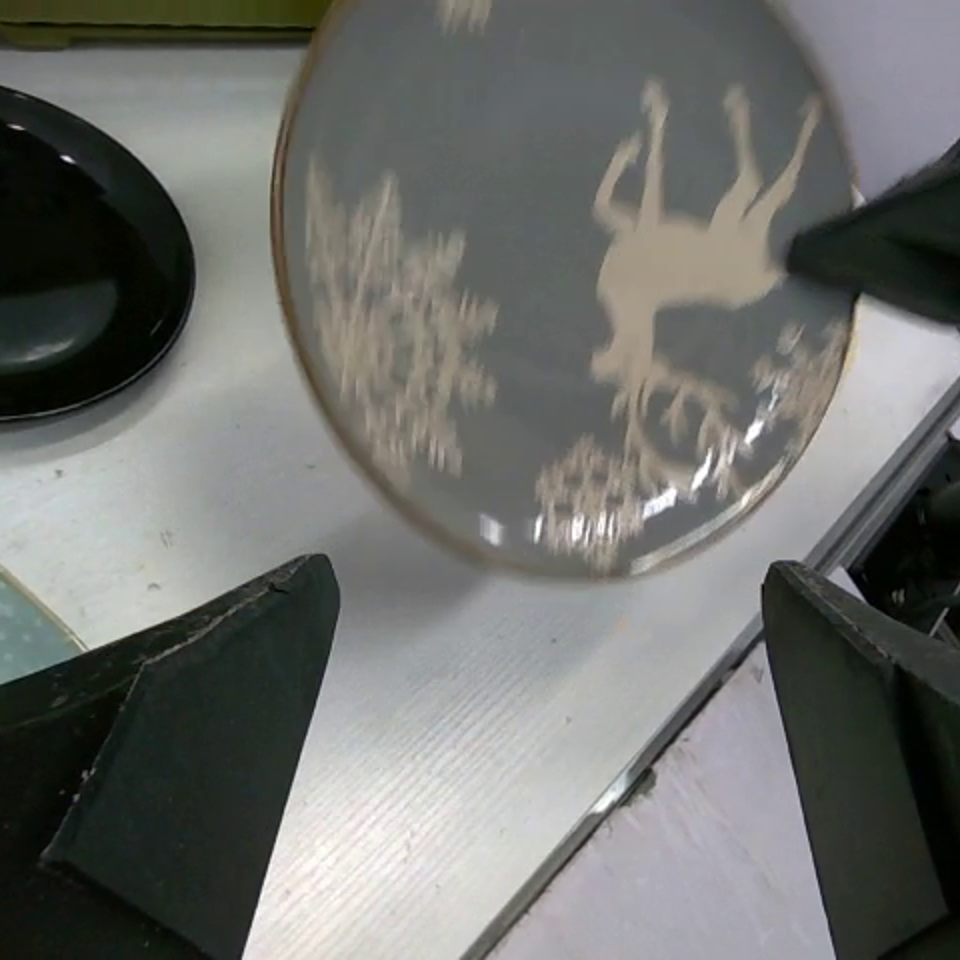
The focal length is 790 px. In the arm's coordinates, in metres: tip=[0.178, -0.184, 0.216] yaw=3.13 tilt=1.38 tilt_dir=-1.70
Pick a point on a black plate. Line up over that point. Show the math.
Black plate: pixel (71, 249)
Where the gripper would land: (286, 728)
Offset right in the image: about -0.119 m
Offset up in the image: about 0.177 m
Image right, in the arm's axes = (cos(yaw), sin(yaw)) = (cos(3.13), sin(3.13)) = (-1.000, 0.012)
Image up, in the arm's axes = (-sin(yaw), cos(yaw)) = (-0.012, -1.000)
Move = offset right * image right + offset up * image up = -0.119 * (-1.000, 0.012) + 0.177 * (-0.012, -1.000) = (0.117, -0.178) m
New position = tip + move = (0.178, -0.184) + (0.117, -0.178) = (0.295, -0.362) m
Distance to move = sqrt(0.117^2 + (-0.178)^2) = 0.213 m
Lined up before the move (within 0.02 m)? 0.213 >= 0.02, so no
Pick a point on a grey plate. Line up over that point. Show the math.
Grey plate: pixel (541, 201)
Where the gripper would land: (286, 728)
Offset right in the image: about 0.015 m
Offset up in the image: about 0.138 m
Image right, in the arm's axes = (cos(yaw), sin(yaw)) = (cos(3.13), sin(3.13)) = (-1.000, 0.012)
Image up, in the arm's axes = (-sin(yaw), cos(yaw)) = (-0.012, -1.000)
Move = offset right * image right + offset up * image up = 0.015 * (-1.000, 0.012) + 0.138 * (-0.012, -1.000) = (-0.017, -0.138) m
New position = tip + move = (0.178, -0.184) + (-0.017, -0.138) = (0.161, -0.322) m
Distance to move = sqrt((-0.017)^2 + (-0.138)^2) = 0.139 m
Lined up before the move (within 0.02 m)? 0.139 >= 0.02, so no
